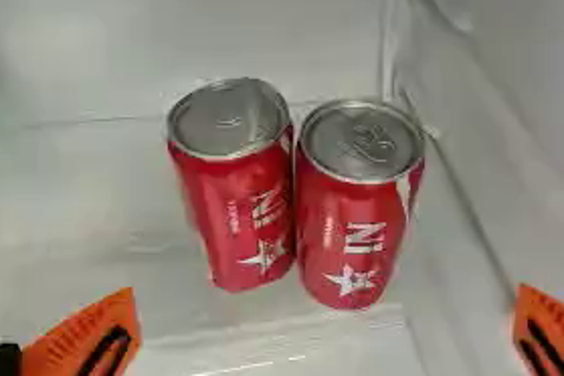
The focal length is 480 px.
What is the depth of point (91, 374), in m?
0.15
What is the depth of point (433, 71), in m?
0.34
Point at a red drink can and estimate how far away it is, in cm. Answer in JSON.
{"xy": [360, 152], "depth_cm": 20.7}
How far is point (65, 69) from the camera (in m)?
0.35
